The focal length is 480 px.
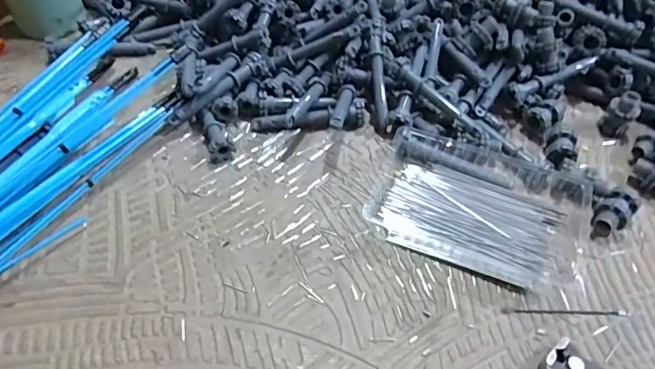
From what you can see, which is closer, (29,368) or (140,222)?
(29,368)

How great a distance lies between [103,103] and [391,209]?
0.769ft

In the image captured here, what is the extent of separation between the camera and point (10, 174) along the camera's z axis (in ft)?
1.07

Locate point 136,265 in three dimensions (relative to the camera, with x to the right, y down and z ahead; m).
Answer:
(-0.130, 0.055, 0.329)

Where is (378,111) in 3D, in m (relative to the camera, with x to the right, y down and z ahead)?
(0.044, -0.063, 0.413)

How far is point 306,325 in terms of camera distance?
309 millimetres

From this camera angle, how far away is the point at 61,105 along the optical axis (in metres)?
0.35

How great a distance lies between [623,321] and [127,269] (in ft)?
1.09

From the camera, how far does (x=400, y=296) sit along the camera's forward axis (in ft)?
1.06

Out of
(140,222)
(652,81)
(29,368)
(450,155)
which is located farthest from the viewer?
(652,81)

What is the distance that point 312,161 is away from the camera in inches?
15.53

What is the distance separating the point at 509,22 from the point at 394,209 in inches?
8.49

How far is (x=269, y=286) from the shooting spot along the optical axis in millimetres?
324

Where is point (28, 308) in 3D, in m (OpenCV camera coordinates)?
(-0.192, 0.079, 0.309)

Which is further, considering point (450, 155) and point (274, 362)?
point (450, 155)

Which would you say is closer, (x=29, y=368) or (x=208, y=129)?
(x=29, y=368)

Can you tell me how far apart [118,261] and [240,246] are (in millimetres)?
82

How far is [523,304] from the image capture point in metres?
0.32

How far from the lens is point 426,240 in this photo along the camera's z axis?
1.160ft

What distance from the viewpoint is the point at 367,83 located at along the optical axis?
16.83 inches

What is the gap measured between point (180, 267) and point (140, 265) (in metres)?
0.03

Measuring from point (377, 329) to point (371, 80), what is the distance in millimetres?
218

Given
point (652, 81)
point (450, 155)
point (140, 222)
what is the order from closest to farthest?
point (140, 222), point (450, 155), point (652, 81)
